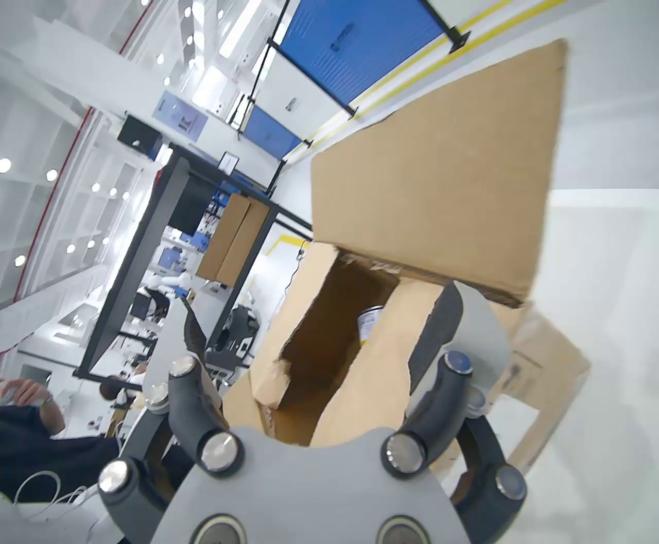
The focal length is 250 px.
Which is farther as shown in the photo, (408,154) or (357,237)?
(357,237)

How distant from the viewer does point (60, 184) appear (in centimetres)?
346.1

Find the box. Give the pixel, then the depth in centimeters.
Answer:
(436,153), 17.4 centimeters

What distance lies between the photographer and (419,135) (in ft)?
0.612

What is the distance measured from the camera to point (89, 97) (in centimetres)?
261.4

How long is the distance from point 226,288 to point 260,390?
0.554 m

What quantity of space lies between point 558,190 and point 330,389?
418 millimetres

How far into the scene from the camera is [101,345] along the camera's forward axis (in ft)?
2.430

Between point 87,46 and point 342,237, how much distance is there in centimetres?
434.2

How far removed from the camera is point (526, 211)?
0.410 ft

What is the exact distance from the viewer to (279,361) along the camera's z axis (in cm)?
34.0

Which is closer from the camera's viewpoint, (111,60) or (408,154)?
(408,154)

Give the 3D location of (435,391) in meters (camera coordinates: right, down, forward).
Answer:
(0.032, 0.034, 0.071)

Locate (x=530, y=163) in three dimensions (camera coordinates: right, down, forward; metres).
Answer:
(0.106, -0.056, 0.122)

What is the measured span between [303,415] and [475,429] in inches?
12.06

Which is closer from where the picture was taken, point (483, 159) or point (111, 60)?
point (483, 159)

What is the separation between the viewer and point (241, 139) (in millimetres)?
3222

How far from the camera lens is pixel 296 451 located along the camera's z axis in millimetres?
57

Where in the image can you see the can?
(368, 322)
